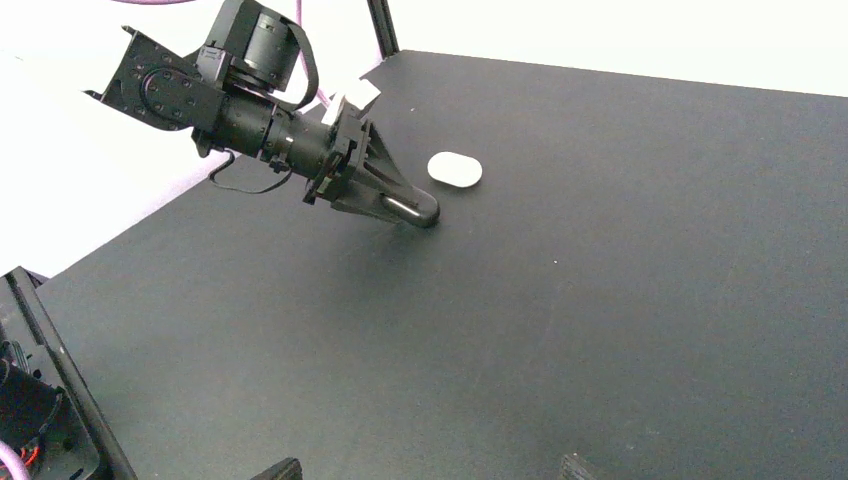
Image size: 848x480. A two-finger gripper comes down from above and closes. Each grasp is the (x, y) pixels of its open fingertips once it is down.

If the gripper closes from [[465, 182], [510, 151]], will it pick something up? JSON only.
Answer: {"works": false, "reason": "finger_hits_object"}

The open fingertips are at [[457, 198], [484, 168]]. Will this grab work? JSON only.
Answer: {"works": true}

